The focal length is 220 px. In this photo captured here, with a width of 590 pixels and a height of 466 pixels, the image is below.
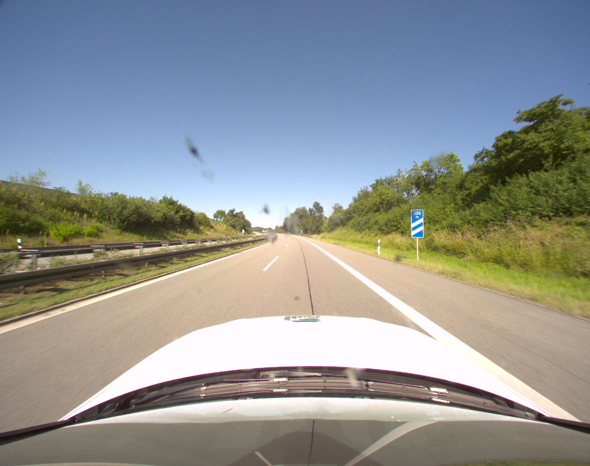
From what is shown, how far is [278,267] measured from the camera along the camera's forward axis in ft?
32.7

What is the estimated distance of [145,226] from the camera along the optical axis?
3621 centimetres

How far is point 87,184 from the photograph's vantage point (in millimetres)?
28028

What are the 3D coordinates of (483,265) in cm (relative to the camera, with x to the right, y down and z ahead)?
(814, 148, 973)

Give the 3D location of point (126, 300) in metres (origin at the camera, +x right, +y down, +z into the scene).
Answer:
(-4.15, 1.64, 5.32)

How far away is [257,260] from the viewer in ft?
41.7

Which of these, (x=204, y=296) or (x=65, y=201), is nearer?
(x=204, y=296)

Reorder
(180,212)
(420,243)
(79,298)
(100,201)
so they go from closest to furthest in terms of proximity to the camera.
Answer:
(79,298) < (420,243) < (100,201) < (180,212)

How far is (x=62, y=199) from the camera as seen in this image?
25128 mm

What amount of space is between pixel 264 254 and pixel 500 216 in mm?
13919

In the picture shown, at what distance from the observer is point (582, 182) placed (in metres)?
9.43

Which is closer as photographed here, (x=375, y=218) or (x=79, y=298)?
(x=79, y=298)

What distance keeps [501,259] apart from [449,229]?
17.6ft

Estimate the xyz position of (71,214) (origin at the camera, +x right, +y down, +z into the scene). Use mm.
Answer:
(-26530, -1948, 25692)

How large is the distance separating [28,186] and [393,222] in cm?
3839

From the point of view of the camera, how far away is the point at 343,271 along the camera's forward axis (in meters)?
8.54

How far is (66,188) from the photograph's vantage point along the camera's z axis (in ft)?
84.3

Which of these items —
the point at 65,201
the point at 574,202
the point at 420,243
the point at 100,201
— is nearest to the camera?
the point at 574,202

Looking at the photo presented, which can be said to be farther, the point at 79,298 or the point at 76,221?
the point at 76,221

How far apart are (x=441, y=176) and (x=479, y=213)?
13.8 metres

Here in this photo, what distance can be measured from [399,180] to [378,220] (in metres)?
5.68

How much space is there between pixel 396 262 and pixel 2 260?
12972 millimetres

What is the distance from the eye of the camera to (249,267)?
408 inches
